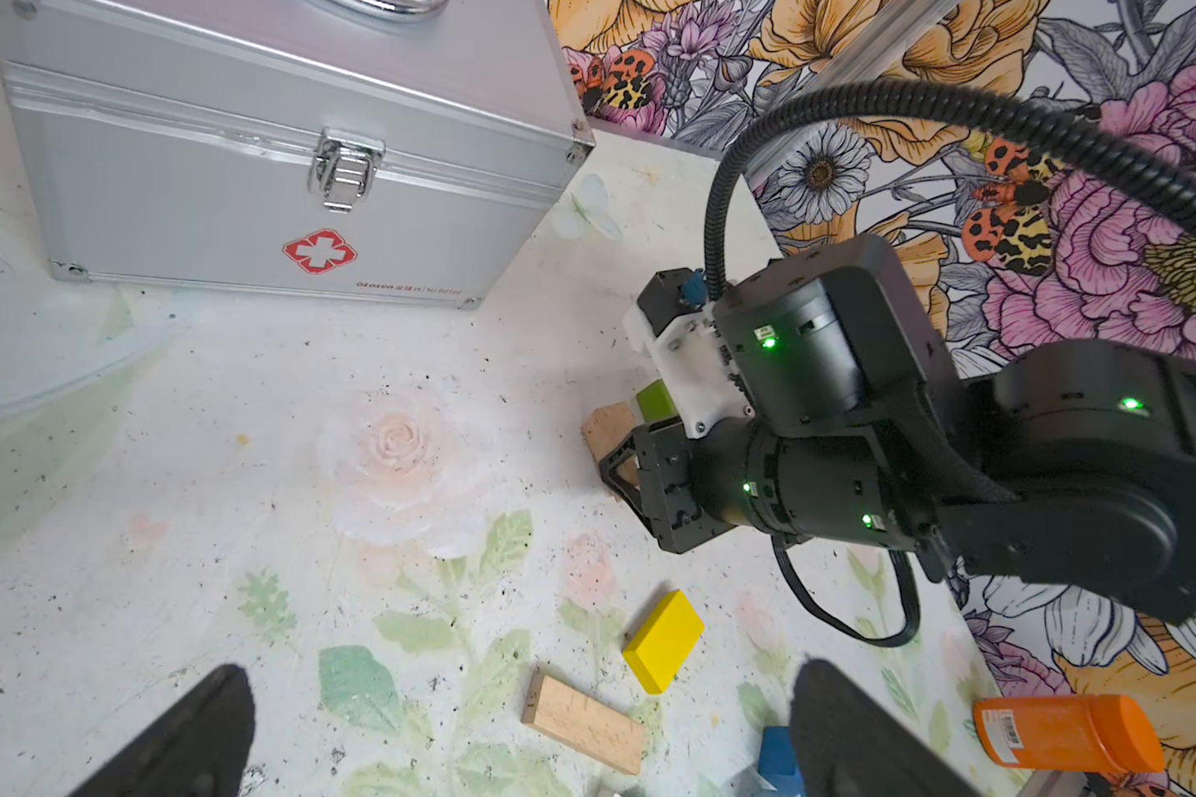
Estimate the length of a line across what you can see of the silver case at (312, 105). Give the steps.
True span ≈ 24.8 cm
Edges: (11, 105), (578, 105)
Span in the image = 578 - 11 = 567 px
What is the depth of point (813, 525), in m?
0.255
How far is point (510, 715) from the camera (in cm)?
31.5
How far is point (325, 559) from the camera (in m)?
0.301
